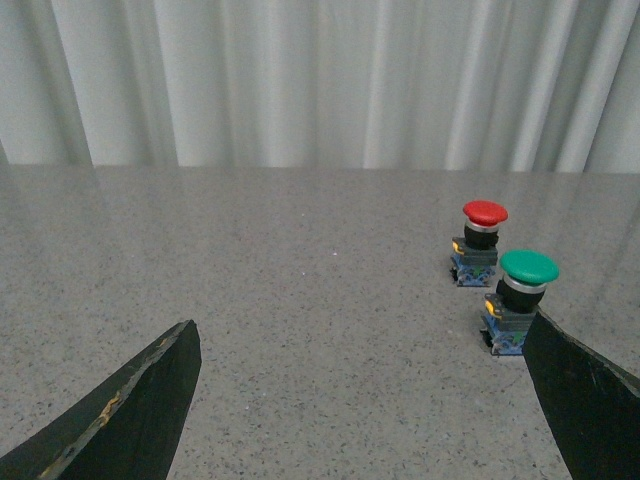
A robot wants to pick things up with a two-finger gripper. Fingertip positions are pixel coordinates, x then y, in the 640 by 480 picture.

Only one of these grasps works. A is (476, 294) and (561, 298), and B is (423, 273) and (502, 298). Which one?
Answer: A

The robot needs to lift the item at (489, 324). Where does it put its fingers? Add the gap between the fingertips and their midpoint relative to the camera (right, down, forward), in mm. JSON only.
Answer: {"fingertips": [[476, 284], [564, 311]], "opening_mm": 60, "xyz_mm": [145, 37, 289]}

